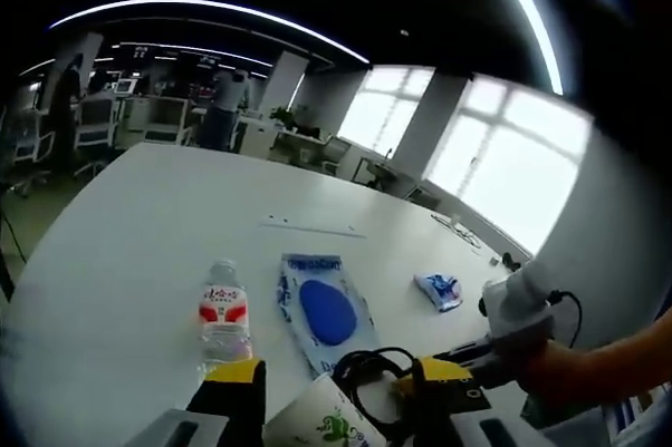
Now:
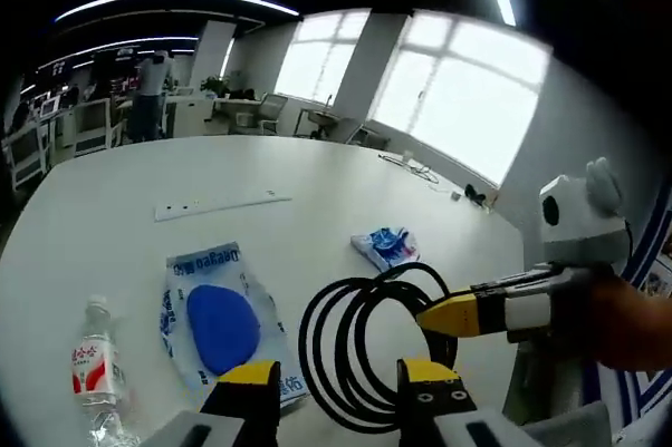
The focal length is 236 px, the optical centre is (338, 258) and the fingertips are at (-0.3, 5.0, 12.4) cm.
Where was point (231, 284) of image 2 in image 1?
[335, 284]
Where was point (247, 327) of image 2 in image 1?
[347, 316]
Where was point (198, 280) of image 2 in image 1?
[308, 276]
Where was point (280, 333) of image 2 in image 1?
[370, 326]
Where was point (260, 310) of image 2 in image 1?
[357, 307]
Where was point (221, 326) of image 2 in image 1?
[329, 310]
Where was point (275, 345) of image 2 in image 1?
[366, 333]
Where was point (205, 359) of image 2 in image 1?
[315, 330]
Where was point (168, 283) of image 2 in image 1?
[283, 271]
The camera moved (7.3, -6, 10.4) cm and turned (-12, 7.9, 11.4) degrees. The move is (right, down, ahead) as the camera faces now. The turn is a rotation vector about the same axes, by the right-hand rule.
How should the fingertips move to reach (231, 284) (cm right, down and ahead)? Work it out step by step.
Match in image 1: (335, 284)
Lens distortion: too large to triangulate
Depth by eye ≈ 26.2 cm
Right of the camera ≈ -12.9 cm
Down from the camera ≈ 3.2 cm
Offset = (right, down, depth) - fingertips = (-12.9, 3.2, 26.2) - (-0.3, 5.0, 12.4) = (-12.6, -1.8, 13.8) cm
If I closed now, would that point be between the fingertips? no
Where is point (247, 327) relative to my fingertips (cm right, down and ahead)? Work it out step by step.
Match in image 1: (347, 316)
Lens distortion: too large to triangulate
Depth by eye ≈ 22.7 cm
Right of the camera ≈ -9.6 cm
Down from the camera ≈ 7.3 cm
Offset = (right, down, depth) - fingertips = (-9.6, 7.3, 22.7) - (-0.3, 5.0, 12.4) = (-9.3, 2.3, 10.3) cm
If I closed now, would that point be between the fingertips? no
